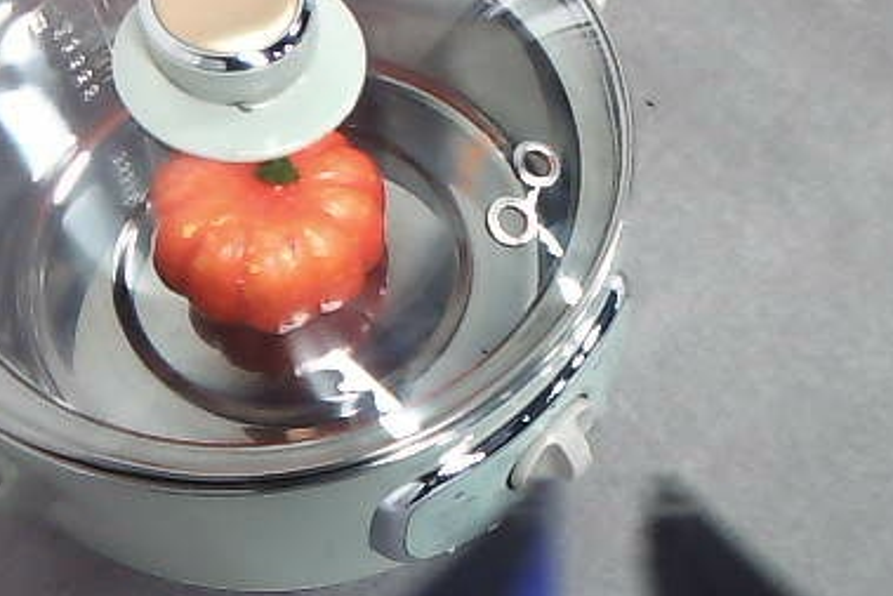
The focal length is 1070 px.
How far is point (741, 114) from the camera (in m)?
0.542
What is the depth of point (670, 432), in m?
0.464
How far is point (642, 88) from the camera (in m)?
0.540
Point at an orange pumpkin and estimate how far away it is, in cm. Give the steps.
Location: (267, 229)
Opposite edges: (154, 255), (384, 221)
Apparent span = √((384 − 154)² + (255 − 221)²) = 232 px
True span ≈ 7.9 cm
Depth = focal length × true span ÷ apparent span = 1070 × 7.9 ÷ 232 = 36.4 cm
